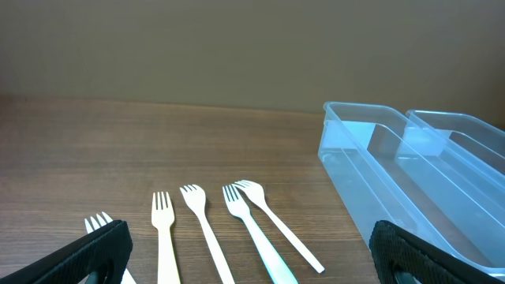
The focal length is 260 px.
In this image, the fork @ (267,255) sits on the gripper's right.
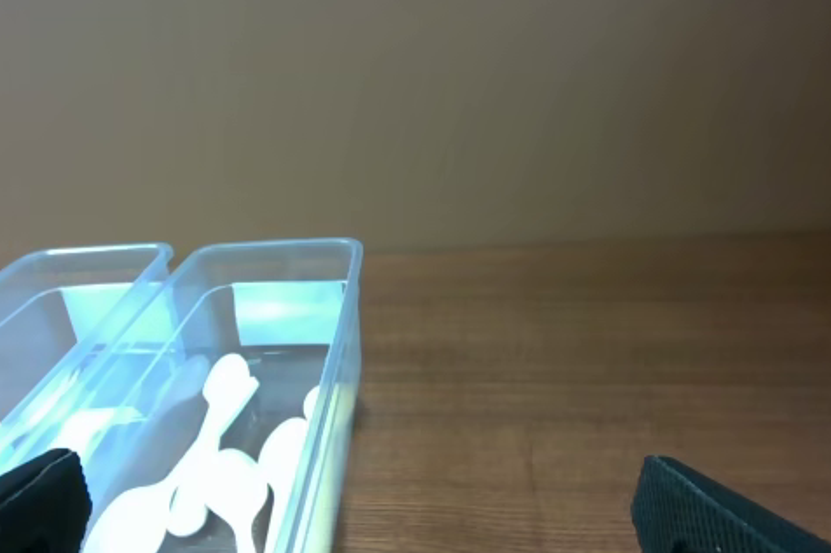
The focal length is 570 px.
In this image, the container @ (18,337) sits on the gripper's left.
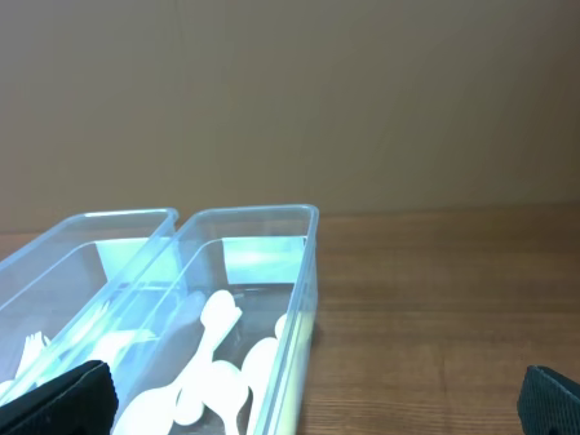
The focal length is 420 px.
In this image, the container @ (38,294) sits on the gripper's left.
